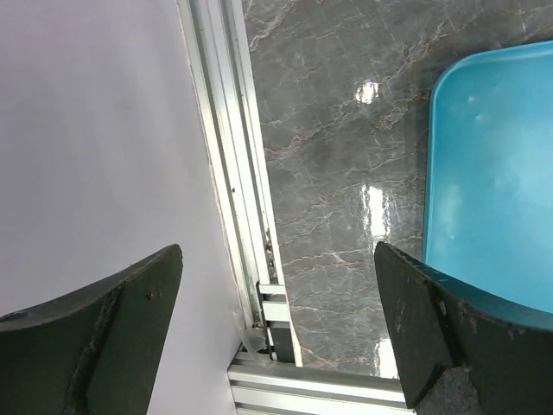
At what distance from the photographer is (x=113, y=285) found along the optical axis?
0.310 ft

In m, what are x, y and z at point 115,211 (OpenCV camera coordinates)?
(-0.101, 0.001, 0.204)

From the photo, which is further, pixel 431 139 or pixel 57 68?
pixel 431 139

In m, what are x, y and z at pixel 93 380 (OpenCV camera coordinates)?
(-0.044, 0.041, 0.079)

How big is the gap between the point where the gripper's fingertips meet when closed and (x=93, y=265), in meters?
0.112

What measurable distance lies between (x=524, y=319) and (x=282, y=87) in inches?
7.70

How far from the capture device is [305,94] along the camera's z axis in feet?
0.731

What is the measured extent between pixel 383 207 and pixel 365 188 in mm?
18

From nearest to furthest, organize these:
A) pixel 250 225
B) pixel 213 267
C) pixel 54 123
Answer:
pixel 54 123 → pixel 250 225 → pixel 213 267

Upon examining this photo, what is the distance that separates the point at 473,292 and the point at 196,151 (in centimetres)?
24.8

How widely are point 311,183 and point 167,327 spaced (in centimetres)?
14.6

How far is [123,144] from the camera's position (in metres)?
0.211

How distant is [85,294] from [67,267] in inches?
3.99

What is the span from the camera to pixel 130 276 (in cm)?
10.3

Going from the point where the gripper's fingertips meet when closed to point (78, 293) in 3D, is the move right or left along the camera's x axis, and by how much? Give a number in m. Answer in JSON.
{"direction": "left", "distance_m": 0.053}

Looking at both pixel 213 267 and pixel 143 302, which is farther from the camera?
pixel 213 267

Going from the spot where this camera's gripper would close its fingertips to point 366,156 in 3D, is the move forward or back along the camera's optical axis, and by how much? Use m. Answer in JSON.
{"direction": "forward", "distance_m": 0.076}

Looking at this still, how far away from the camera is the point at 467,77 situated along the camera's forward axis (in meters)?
0.193

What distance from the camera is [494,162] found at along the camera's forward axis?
20.3cm

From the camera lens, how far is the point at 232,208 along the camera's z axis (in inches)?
12.74

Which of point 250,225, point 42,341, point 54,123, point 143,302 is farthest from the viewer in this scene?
point 250,225

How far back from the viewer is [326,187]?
24.1 centimetres

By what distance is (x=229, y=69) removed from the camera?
9.42 inches

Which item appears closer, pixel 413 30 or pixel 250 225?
pixel 413 30

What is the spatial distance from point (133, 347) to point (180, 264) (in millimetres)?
51

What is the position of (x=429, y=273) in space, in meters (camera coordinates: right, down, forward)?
(0.046, 0.020, 0.105)

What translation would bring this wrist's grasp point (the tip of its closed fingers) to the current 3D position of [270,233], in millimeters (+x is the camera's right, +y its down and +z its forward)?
(-7, 2, 126)
